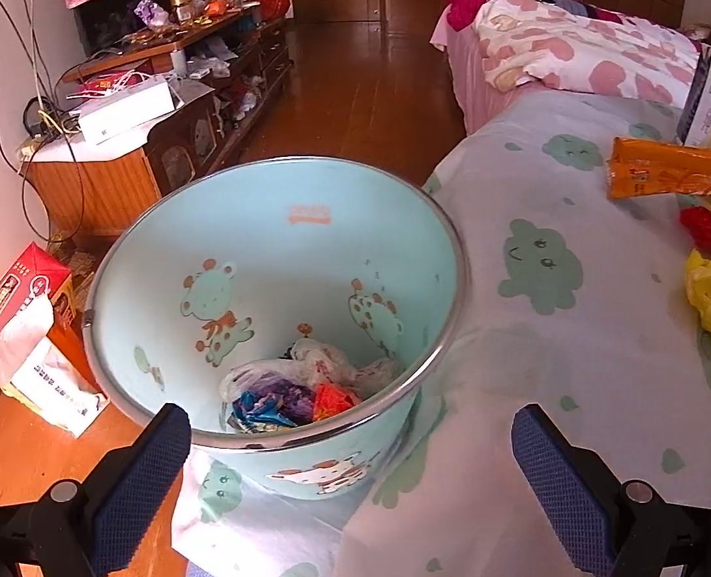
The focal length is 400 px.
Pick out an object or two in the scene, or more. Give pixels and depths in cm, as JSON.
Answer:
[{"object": "pale green cartoon-print trash bin", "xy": [285, 234], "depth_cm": 32.5}, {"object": "red tissue box", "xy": [25, 325], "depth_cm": 64.4}, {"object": "cluttered TV cabinet", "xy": [187, 138], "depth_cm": 103.4}]

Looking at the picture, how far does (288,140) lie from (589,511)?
1622 millimetres

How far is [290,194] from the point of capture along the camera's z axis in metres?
0.301

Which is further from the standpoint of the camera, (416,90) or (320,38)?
(320,38)

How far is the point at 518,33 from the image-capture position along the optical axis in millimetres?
854

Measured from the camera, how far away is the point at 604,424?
0.427ft

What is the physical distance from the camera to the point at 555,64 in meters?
0.708

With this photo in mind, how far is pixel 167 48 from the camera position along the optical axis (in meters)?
0.907

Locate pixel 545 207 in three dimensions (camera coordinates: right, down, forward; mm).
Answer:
(114, -49, 221)

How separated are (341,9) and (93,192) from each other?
325.7 cm

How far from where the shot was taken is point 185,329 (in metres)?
0.307

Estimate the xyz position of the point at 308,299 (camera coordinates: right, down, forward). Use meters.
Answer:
(-0.044, 0.010, 0.378)

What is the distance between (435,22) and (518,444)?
3478 millimetres

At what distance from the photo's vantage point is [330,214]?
31.0 centimetres

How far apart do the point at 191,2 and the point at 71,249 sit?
0.955 m

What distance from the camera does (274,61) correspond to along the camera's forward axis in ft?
5.616

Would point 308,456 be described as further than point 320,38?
No

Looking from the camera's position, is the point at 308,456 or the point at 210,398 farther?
the point at 210,398
